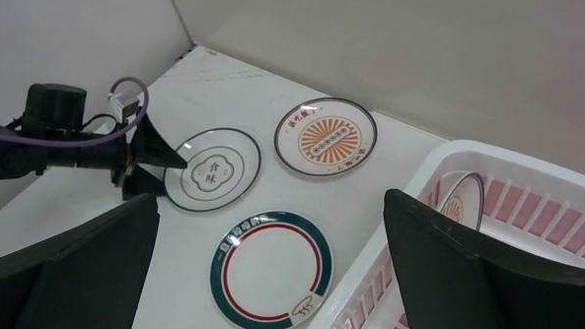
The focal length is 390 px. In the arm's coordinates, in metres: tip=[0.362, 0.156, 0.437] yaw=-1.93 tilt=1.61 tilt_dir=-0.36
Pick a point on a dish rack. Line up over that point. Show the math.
Dish rack: pixel (540, 203)
Spot straight below the gripper: below the image
Gap right in the image ≈ 0.255 m
Gap up in the image ≈ 0.167 m
Image right, in the arm's axes = (cos(yaw), sin(yaw)) = (cos(-1.93), sin(-1.93)) = (-0.352, -0.936)
Image up, in the arm's axes = (-sin(yaw), cos(yaw)) = (0.936, -0.352)
Move = gap right × image right + gap up × image up = 0.255 × (-0.352, -0.936) + 0.167 × (0.936, -0.352) = (0.067, -0.297) m
Goal = tip + move = (0.362, 0.156) + (0.067, -0.297) = (0.429, -0.141) m
Length of the move = √(0.067² + (-0.297)²) = 0.304 m
Lined up already (within 0.02 m)? 0.304 ≥ 0.02, so no
